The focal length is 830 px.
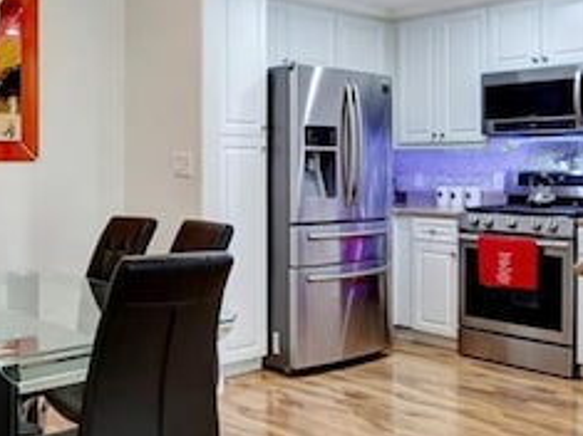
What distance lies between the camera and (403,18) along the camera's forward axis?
6.17m

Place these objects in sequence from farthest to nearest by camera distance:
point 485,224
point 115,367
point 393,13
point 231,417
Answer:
point 393,13, point 485,224, point 231,417, point 115,367

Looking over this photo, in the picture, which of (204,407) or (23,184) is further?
(23,184)

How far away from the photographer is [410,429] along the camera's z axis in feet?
12.1

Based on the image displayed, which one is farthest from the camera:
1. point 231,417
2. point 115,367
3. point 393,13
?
point 393,13

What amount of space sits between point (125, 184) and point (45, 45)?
2.70ft

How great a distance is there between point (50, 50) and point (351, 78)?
1.76 m

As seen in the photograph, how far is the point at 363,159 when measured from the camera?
16.7 feet

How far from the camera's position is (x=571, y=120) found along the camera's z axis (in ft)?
16.5

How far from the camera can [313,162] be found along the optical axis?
484cm

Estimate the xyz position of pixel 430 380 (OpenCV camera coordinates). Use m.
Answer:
(0.78, 0.92, 4.62)

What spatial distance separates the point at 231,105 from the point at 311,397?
166 cm

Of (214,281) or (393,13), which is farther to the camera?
(393,13)

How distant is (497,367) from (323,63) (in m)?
2.34

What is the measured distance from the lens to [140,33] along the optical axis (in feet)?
14.5

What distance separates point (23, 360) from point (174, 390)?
354 millimetres

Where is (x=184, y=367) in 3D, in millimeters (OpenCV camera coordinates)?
(-253, 357, 1941)

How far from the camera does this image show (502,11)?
5.53 metres

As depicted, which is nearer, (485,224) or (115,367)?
(115,367)

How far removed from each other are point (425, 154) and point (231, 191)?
220cm

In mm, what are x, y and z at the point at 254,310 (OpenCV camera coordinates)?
(-216, 540, 4736)

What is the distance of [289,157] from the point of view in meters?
4.73

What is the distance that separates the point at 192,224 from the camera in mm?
3005
